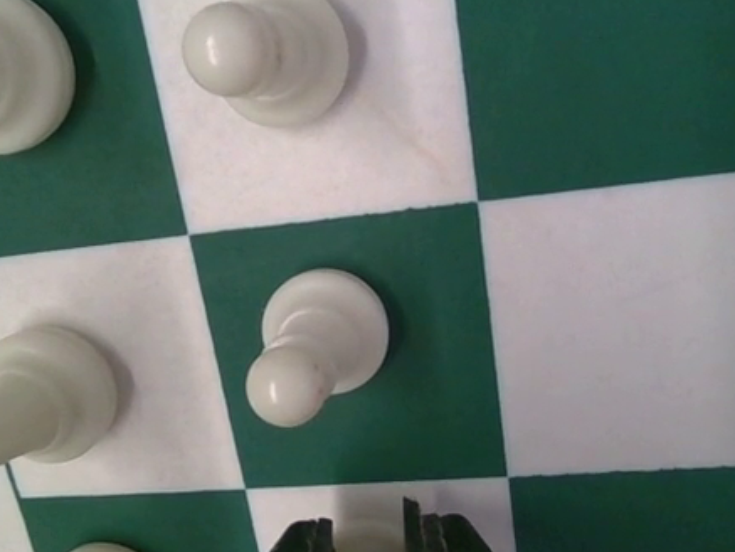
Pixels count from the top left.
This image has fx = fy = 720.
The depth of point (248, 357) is 0.10 m.
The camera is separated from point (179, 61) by 0.09 m.
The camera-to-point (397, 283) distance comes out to 0.09 m.
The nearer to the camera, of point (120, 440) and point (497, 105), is point (497, 105).
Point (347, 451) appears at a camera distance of 0.10 m.
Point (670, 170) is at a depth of 0.08 m.
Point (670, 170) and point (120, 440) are 0.08 m apart.
